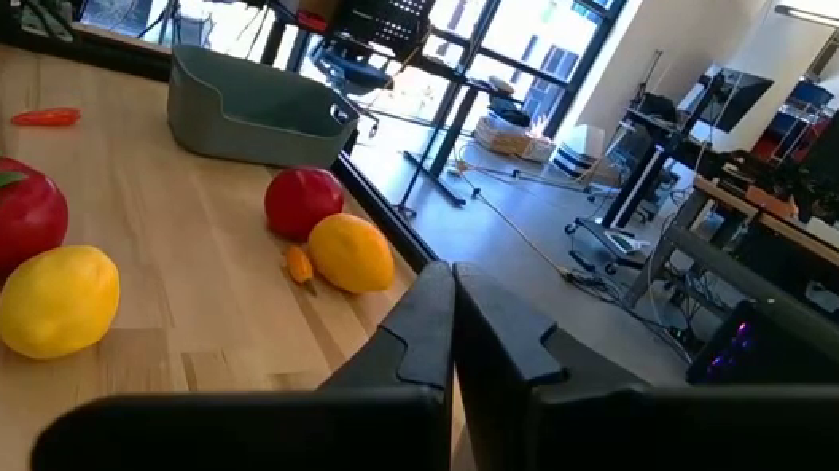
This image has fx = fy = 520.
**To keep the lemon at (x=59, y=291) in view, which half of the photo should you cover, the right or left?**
Right

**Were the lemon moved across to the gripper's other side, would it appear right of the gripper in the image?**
Yes

